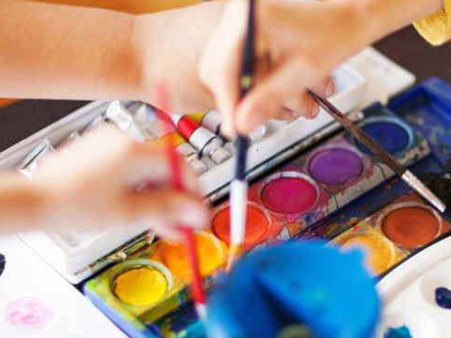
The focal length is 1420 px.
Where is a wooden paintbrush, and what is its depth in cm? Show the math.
Position in the image: (179, 188)
Edge pixels: (158, 86), (205, 323)
Size in the image = sqrt((205 - 158)^2 + (323 - 86)^2) = 242 px
Actual size ≈ 11.3 cm
Distance = focal length * actual size / size in the image = 1420 * 11.3 / 242 = 66.3 cm
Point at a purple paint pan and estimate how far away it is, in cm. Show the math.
Position in the image: (336, 166)
Edge pixels: (308, 166), (363, 166)
Size in the image = 363 - 308 = 55 px
Actual size ≈ 3.1 cm
Distance = focal length * actual size / size in the image = 1420 * 3.1 / 55 = 80.0 cm
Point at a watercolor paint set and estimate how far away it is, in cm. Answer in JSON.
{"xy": [332, 212], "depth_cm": 77.6}
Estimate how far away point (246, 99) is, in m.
0.663
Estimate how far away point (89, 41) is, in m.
0.770
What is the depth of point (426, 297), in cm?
72.4
